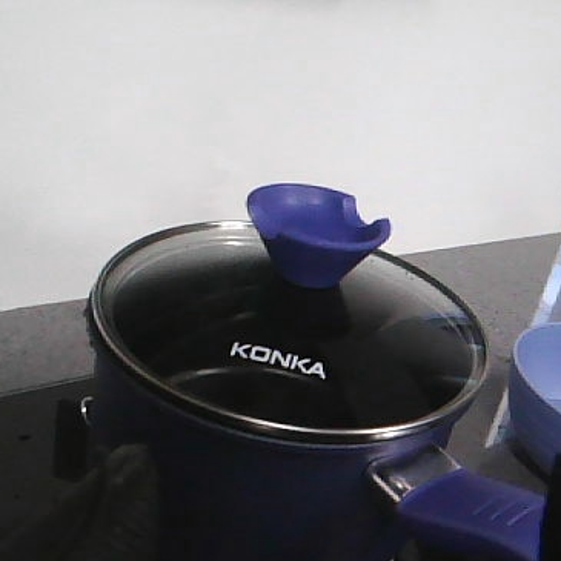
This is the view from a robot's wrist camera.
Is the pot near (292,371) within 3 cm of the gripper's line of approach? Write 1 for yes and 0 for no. 0
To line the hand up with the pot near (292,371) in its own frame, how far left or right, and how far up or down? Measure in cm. Left 2.1 cm, down 5.2 cm
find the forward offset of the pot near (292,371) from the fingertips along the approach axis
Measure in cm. Roughly 14.8 cm
